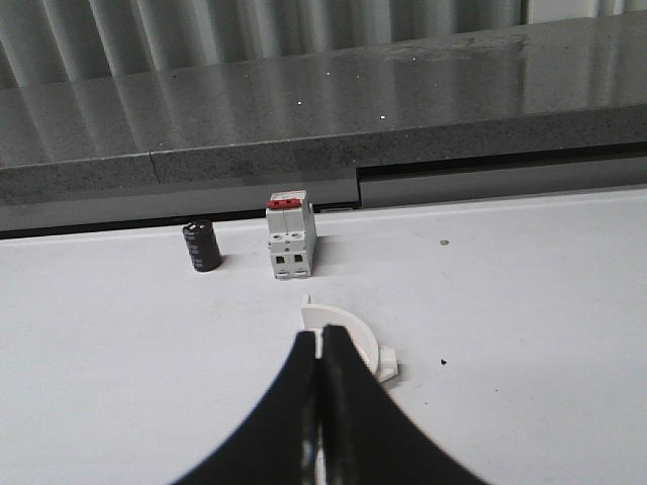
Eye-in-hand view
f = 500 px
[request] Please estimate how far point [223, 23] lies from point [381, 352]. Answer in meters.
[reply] 0.91 meters
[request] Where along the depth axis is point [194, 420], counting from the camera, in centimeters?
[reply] 34 centimeters
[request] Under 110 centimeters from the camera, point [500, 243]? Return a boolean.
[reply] true
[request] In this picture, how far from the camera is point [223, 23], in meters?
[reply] 1.06 meters
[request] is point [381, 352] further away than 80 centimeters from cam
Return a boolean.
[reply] false
